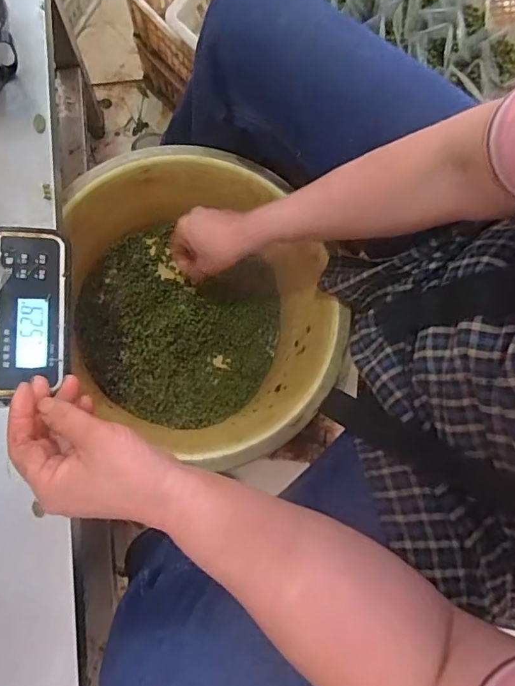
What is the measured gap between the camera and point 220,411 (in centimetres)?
65.4

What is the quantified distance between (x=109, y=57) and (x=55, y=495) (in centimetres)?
98.5

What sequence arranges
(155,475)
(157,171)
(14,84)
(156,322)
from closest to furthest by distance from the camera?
1. (155,475)
2. (14,84)
3. (157,171)
4. (156,322)

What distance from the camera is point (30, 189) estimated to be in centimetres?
44.5

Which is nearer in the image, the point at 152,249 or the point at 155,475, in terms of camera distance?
the point at 155,475

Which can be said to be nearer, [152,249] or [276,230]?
[276,230]

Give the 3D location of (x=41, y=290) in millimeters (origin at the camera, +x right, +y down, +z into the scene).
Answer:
(-194, -48, 415)

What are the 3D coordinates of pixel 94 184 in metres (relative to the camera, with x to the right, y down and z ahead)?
(-0.196, -0.190, 0.549)

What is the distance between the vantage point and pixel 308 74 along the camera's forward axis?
0.443 m

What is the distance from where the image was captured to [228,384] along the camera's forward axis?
0.680 metres

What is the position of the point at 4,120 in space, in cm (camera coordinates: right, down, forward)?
(-26.4, -23.2, 46.0)

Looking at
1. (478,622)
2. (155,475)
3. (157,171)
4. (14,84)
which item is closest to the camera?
(155,475)

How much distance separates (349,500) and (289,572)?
0.141m

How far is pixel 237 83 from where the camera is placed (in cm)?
47.1

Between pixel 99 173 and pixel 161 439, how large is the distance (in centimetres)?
32.1

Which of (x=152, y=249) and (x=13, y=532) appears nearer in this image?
(x=13, y=532)

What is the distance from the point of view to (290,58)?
435mm

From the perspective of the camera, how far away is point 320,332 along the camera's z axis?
2.030 ft

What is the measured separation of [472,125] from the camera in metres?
0.369

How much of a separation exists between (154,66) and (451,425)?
810 mm

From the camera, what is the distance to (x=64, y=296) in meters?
0.424

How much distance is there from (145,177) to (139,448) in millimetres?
375

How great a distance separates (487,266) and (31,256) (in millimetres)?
379
